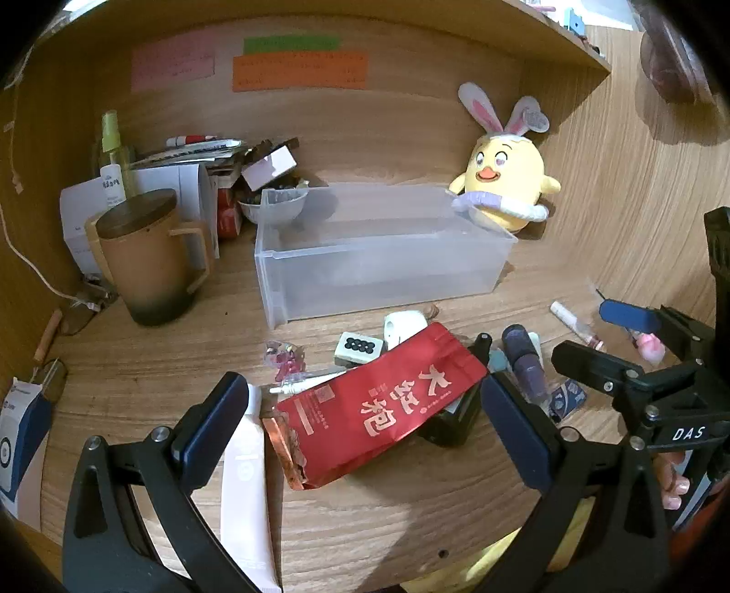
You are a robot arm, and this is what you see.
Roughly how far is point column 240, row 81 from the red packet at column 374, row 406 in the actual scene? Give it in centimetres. 44.5 centimetres
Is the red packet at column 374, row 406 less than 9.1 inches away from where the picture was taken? yep
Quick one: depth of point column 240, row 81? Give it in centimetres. 29.3 centimetres
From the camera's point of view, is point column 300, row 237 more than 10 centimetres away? yep
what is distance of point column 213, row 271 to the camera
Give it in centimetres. 30.7 centimetres
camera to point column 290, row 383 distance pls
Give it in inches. 7.6 inches
